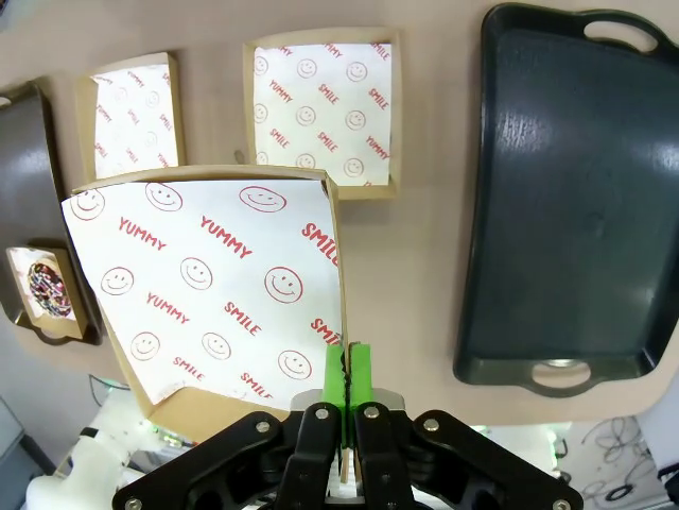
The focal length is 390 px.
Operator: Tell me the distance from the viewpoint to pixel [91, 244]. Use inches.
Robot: about 5.8 inches
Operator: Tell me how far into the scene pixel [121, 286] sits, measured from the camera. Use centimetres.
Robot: about 15.7 centimetres
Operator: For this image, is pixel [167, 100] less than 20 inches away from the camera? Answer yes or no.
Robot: yes
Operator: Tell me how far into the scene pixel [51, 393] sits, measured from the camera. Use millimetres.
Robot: about 2155 millimetres
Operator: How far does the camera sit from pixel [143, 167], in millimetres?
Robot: about 371 millimetres
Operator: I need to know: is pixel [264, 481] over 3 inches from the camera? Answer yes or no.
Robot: yes
